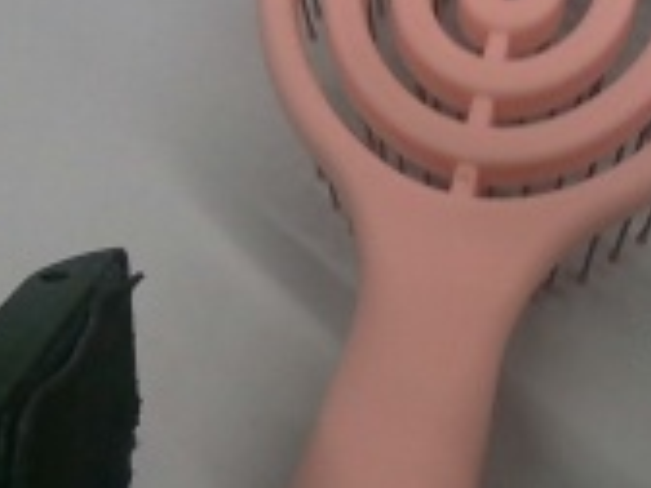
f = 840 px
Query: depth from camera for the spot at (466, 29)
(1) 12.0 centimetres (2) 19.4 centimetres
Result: 1
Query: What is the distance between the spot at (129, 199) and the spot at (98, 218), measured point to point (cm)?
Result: 0.6 centimetres
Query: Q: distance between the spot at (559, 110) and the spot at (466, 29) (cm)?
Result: 1.8 centimetres
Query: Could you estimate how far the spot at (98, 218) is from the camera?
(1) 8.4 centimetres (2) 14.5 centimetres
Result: 2
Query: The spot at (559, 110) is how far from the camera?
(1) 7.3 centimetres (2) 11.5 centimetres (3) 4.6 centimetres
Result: 2
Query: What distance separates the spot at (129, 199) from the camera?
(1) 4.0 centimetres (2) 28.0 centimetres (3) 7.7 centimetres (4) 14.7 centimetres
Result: 4
